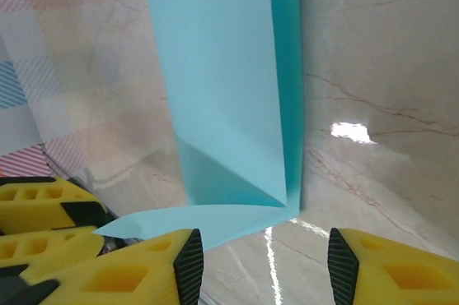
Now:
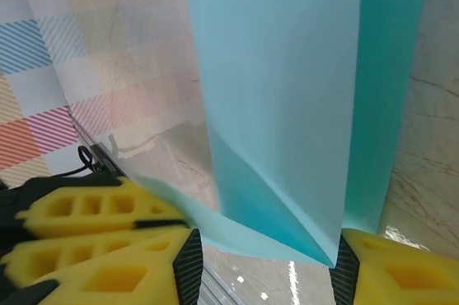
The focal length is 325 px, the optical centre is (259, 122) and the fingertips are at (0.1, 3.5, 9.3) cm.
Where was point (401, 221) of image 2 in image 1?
[315, 181]
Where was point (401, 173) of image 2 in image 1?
[309, 144]
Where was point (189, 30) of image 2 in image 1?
[156, 59]
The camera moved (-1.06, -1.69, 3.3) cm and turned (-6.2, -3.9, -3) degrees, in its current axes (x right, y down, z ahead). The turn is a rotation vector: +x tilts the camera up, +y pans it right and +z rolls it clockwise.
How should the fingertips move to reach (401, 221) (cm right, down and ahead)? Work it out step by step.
Match in image 1: (315, 181)
Lens distortion: small
Corrected for the turn = (315, 181) rotated by (6.2, 3.9, 3) degrees = (335, 149)
Parallax in y = 149 - 221 = -72 px
Pixels from centre = 149 - 122 = 27 px
Depth = (focal length · move down - pixels from centre · move ahead) / parallax = (325 · (-1.69) - 27 · 3.3) / (-72) = (-549.25 - 89.1) / (-72) = -638.35 / (-72) = 8.9 cm
Right of the camera = (x - centre x) · depth / focal length = (401 - 259) · 8.9 / 325 = 3.9 cm
Down from the camera = (y - centre y) · depth / focal length = (221 - 122) · 8.9 / 325 = 2.7 cm
From the fingertips = (right, down, depth) - fingertips = (3.9, 2.7, 8.9) - (0.1, 3.5, 9.3) = (3.8, -0.8, -0.4) cm
Is that point where the fingertips would close? maybe
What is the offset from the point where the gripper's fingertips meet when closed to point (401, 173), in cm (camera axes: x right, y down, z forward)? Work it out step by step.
Match in image 1: (309, 144)
Lens distortion: small
Corrected for the turn = (309, 144) rotated by (6.2, 3.9, 3) degrees = (331, 112)
Parallax in x = 331 - 401 = -70 px
Pixels from centre = 331 - 259 = 72 px
Depth = (focal length · move right - pixels from centre · move ahead) / parallax = (325 · (-1.06) - 72 · 3.3) / (-70) = (-344.5 - 237.6) / (-70) = -582.1 / (-70) = 8.3 cm
Right of the camera = (x - centre x) · depth / focal length = (401 - 259) · 8.3 / 325 = 3.6 cm
Down from the camera = (y - centre y) · depth / focal length = (173 - 122) · 8.3 / 325 = 1.3 cm
From the fingertips = (right, down, depth) - fingertips = (3.6, 1.3, 8.3) - (0.1, 3.5, 9.3) = (3.5, -2.2, -1.0) cm
Is that point where the fingertips would close? no
